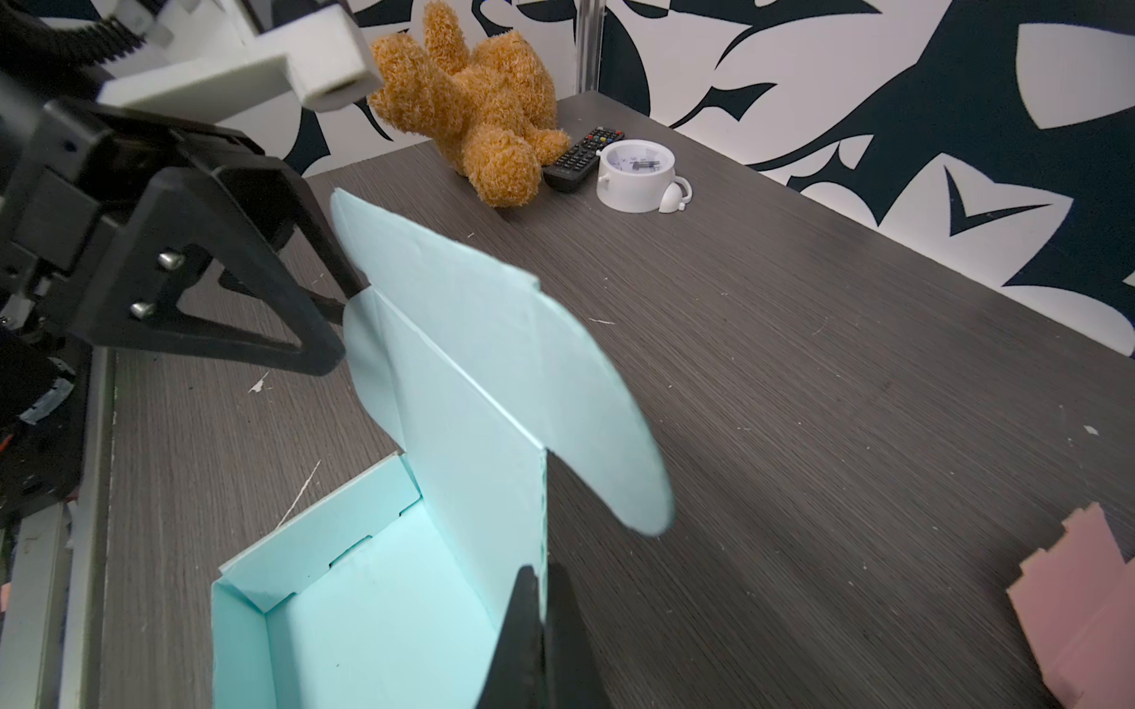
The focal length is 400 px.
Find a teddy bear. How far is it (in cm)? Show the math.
Location: (474, 99)
Opposite edges: (397, 33), (554, 160)
Span in pixels = √((554 - 397)² + (160 - 33)²) = 202 px
Actual span ≈ 21.3 cm
Depth = focal length · actual span / span in pixels = 400 · 21.3 / 202 = 42.2 cm
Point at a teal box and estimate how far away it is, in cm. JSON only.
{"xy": [360, 607], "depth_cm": 22.7}
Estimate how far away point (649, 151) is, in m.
0.475
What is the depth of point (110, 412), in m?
0.315
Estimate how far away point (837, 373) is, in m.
0.319
